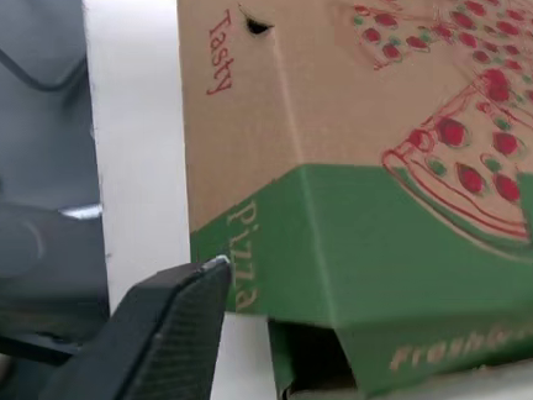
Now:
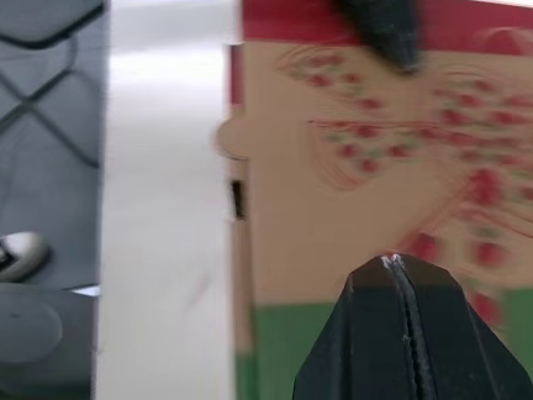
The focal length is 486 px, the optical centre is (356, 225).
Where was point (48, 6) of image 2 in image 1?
out of view
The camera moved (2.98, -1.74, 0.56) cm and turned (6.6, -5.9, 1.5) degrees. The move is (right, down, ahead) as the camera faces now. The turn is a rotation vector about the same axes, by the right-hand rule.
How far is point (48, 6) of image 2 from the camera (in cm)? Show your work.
In image 1: out of view, so can't triangulate
Estimated depth ≈ 93.2 cm
